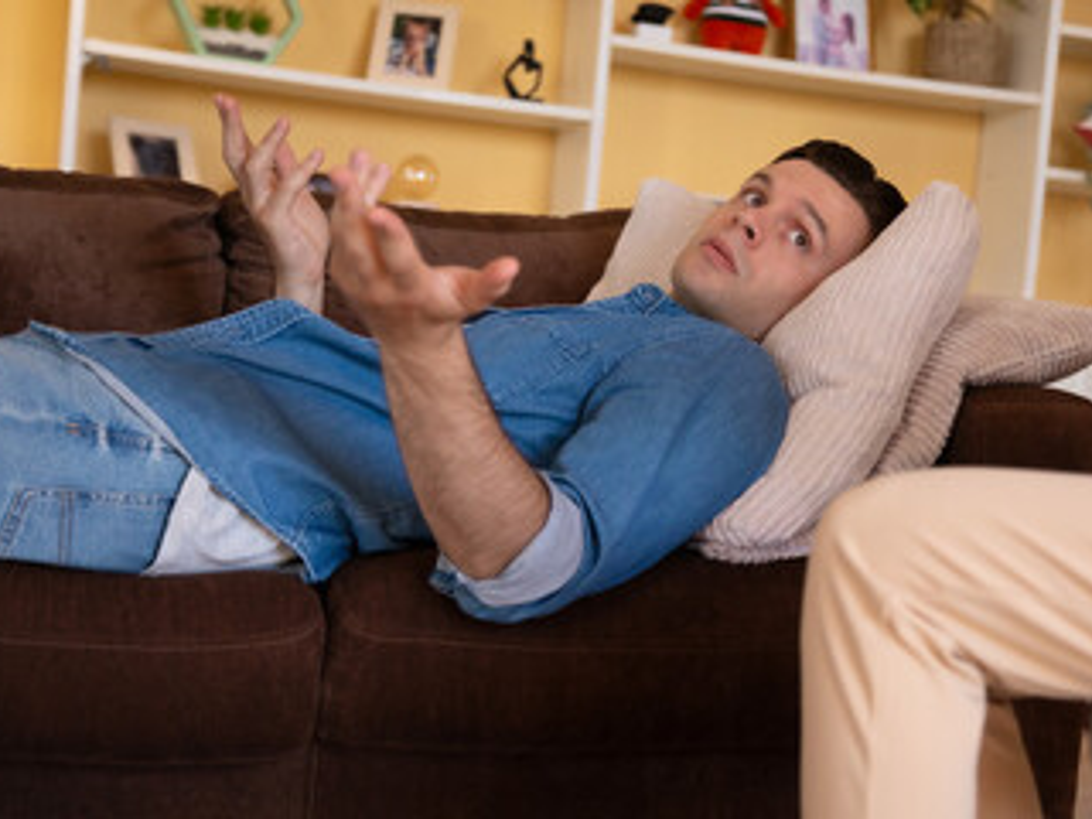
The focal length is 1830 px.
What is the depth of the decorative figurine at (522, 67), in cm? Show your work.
Edge pixels: (529, 37), (519, 100)
Actual size ≈ 14.8 cm
Apparent size = √((529 − 519)² + (100 − 37)²) = 64 px
Depth = focal length × actual size ÷ apparent size = 1830 × 14.8 ÷ 64 = 423.2 cm
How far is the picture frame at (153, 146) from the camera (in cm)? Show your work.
Edge pixels: (110, 146), (193, 153)
Actual size ≈ 18.5 cm
Apparent size = √((193 − 110)² + (153 − 146)²) = 83 px
Depth = focal length × actual size ÷ apparent size = 1830 × 18.5 ÷ 83 = 407.9 cm
